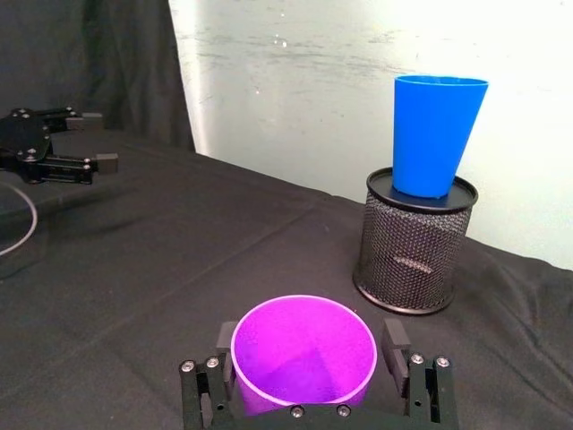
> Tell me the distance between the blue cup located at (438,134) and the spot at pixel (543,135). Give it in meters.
approx. 0.462 meters
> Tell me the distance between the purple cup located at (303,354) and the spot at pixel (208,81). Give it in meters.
approx. 0.968 meters
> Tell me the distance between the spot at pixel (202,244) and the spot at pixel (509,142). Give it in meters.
approx. 0.545 meters
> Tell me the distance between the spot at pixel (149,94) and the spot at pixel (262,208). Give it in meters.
approx. 0.660 meters
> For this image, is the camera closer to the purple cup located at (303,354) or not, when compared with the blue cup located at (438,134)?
yes
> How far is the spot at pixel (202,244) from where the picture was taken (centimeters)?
approx. 37.8 centimeters
